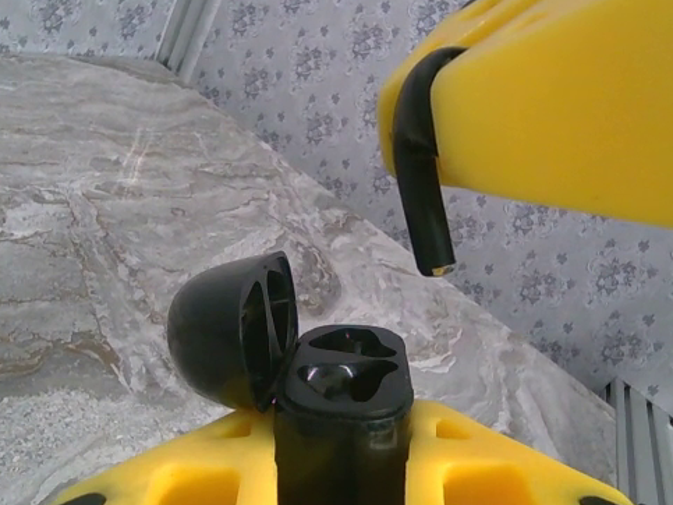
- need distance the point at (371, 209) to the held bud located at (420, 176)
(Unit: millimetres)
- 665 mm
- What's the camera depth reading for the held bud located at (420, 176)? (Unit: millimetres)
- 76 mm
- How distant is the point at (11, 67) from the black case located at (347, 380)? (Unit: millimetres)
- 582 mm
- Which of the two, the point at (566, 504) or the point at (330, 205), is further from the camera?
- the point at (330, 205)
